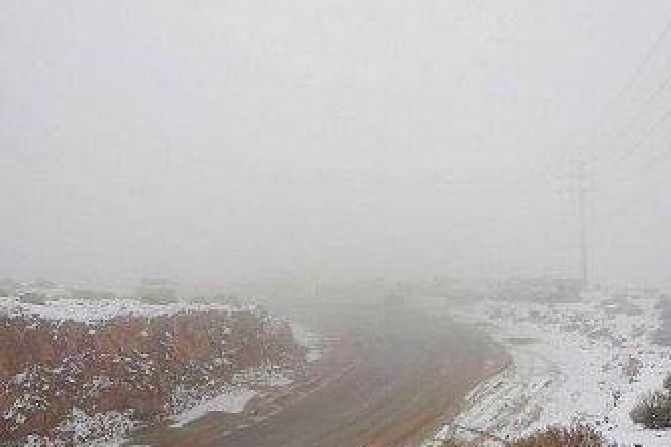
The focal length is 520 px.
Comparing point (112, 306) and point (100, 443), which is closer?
point (100, 443)

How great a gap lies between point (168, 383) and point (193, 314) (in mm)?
3649

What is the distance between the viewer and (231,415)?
1522 cm

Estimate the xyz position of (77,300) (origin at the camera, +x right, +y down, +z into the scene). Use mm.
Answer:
(-11067, 3397, 21554)

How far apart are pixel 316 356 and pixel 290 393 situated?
6242mm

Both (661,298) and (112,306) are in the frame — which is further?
(661,298)

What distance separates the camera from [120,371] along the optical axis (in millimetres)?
15504

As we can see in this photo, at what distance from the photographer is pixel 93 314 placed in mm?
16864

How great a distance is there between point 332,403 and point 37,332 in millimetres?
9088

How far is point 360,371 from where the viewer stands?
20.2 meters

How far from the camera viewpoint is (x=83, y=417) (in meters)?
13.6

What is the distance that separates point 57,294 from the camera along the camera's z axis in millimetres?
25710

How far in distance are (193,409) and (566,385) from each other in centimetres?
1202

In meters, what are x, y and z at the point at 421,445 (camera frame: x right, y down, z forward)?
(1.95, 5.17, 11.61)

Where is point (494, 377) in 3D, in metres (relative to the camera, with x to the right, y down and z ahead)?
(5.53, 5.49, 18.03)

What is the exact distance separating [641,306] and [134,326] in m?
30.7

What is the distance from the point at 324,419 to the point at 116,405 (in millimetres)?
6122

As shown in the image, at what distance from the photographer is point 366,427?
43.2ft

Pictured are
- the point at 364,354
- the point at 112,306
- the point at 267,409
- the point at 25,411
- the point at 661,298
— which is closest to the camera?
the point at 25,411

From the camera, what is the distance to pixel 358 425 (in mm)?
13369

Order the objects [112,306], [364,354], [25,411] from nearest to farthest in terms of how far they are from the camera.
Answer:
1. [25,411]
2. [112,306]
3. [364,354]

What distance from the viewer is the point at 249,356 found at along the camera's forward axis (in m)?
20.5

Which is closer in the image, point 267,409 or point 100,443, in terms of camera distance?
point 100,443
